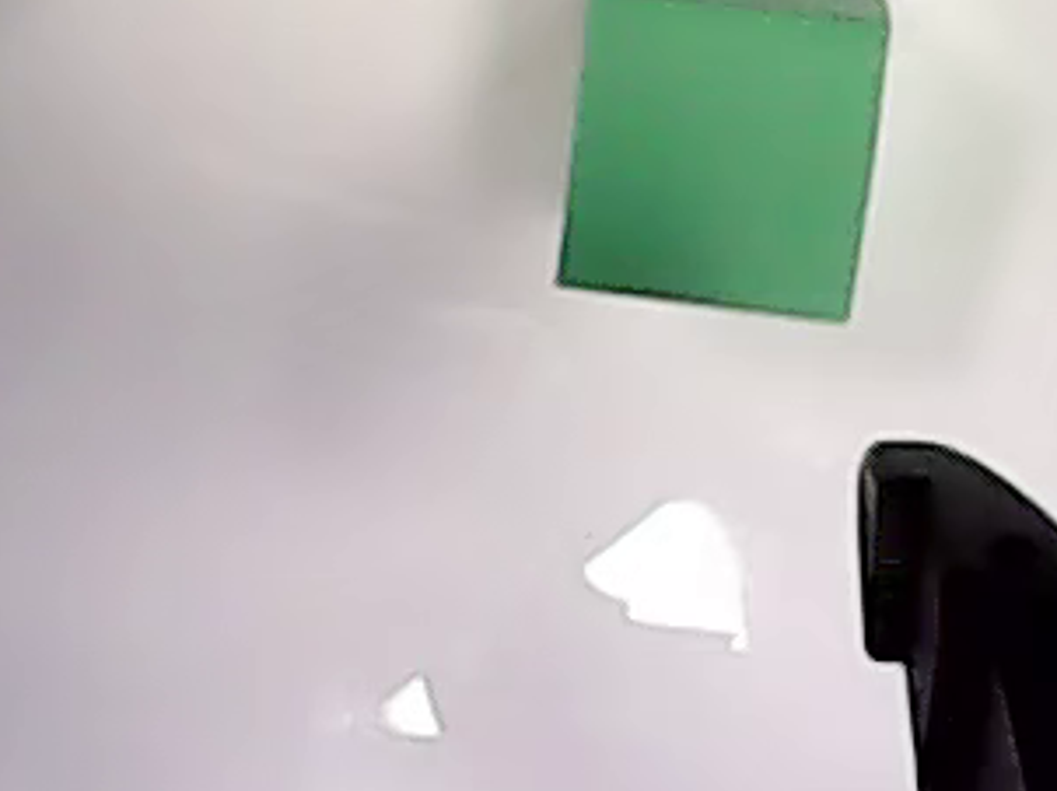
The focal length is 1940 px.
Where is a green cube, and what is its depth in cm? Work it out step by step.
Position in the image: (733, 85)
Opposite edges: (579, 120), (871, 155)
Size in pixels = sqrt((871 - 579)^2 + (155 - 120)^2) = 294 px
Physical size: about 2.3 cm
Depth = focal length * physical size / size in pixels = 1940 * 2.3 / 294 = 15.2 cm
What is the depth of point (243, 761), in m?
0.17
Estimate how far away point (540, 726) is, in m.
0.17
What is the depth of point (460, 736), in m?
0.17
